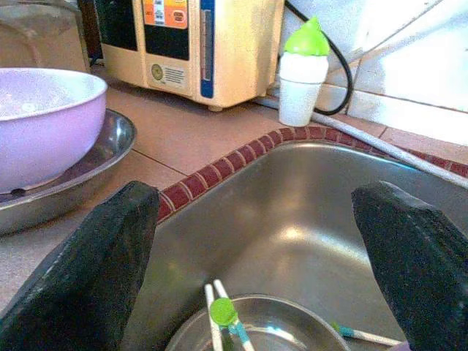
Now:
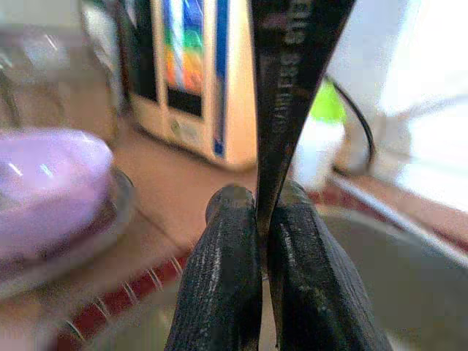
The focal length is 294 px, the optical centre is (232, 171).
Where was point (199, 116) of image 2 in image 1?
[184, 56]
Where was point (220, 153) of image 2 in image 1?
[208, 92]
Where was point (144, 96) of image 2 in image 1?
[119, 43]
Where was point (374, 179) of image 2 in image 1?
[352, 117]
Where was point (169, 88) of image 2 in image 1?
[148, 29]
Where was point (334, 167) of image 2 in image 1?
[315, 107]
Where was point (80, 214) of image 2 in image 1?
[83, 139]
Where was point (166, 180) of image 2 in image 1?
[154, 124]
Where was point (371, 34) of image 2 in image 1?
out of view
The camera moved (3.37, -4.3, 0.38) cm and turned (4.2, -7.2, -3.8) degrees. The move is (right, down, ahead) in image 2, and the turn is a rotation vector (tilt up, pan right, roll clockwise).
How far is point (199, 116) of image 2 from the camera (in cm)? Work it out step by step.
Match in image 1: (184, 56)
Lens distortion: small
With the camera's turn undone = (184, 56) rotated by (-4.2, 7.2, 3.8) degrees = (229, 80)
Parallax in y = 80 - 116 = -36 px
Pixels from centre = 80 - 171 = -91 px
Depth = (focal length × move down - pixels from centre × move ahead) / parallax = (294 × (-4.3) - (-91) × 0.38) / (-36) = (-1264.2 - (-34.58)) / (-36) = -1229.62 / (-36) = 34.2 cm
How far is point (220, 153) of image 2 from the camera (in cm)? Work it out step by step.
Match in image 1: (208, 92)
Lens distortion: small
With the camera's turn undone = (208, 92) rotated by (-4.2, 7.2, 3.8) degrees = (250, 115)
Parallax in y = 115 - 153 = -38 px
Pixels from centre = 115 - 171 = -56 px
Depth = (focal length × move down - pixels from centre × move ahead) / parallax = (294 × (-4.3) - (-56) × 0.38) / (-38) = (-1264.2 - (-21.28)) / (-38) = -1242.92 / (-38) = 32.7 cm
